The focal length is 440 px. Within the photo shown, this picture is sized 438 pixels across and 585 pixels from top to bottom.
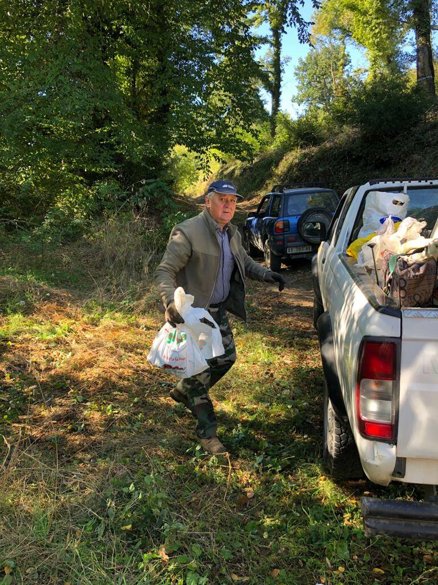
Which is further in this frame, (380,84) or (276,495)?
(380,84)

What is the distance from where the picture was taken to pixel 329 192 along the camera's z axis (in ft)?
32.1

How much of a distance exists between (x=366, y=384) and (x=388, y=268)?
2.57 ft

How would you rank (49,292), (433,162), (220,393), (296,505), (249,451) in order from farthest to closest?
(433,162) > (49,292) > (220,393) > (249,451) > (296,505)

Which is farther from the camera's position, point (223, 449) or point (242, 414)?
point (242, 414)

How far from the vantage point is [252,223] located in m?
11.7

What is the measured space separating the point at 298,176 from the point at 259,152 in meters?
9.67

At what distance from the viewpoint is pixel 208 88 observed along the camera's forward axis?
10656 millimetres

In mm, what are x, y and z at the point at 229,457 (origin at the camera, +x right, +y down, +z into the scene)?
(80, 1254, 3332)

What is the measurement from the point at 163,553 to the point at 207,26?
12.1 metres

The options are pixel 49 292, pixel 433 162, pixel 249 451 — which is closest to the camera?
pixel 249 451

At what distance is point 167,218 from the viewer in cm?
898

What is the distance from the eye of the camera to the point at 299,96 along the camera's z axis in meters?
49.8

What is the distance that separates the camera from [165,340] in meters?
3.08

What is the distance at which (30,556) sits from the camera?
2.36 meters

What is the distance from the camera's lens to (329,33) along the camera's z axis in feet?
145

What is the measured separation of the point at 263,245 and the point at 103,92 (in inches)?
187

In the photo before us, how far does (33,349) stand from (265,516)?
11.0 ft

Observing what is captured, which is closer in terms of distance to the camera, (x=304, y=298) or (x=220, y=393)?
(x=220, y=393)

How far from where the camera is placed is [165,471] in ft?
10.2

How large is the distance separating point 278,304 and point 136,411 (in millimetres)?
4356

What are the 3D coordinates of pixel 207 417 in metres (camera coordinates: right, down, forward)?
(-0.09, 0.97, 3.40)

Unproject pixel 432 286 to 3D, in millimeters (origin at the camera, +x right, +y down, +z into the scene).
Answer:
(1131, -32, 2330)
